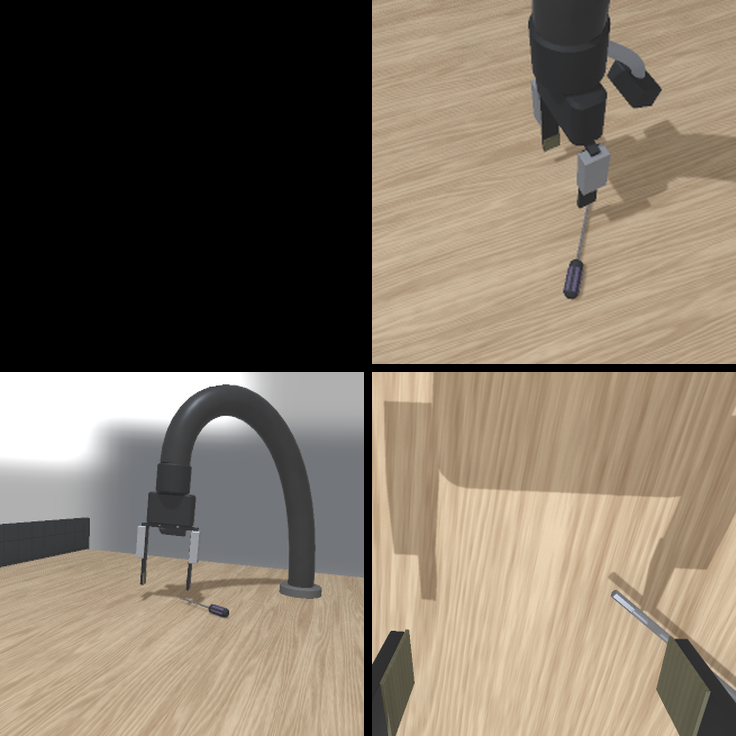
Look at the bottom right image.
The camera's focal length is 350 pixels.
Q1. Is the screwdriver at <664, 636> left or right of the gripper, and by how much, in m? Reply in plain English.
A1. 0.050 m right, roughly.

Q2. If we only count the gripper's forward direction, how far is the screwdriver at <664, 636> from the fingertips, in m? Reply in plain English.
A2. Close to 0.019 m.

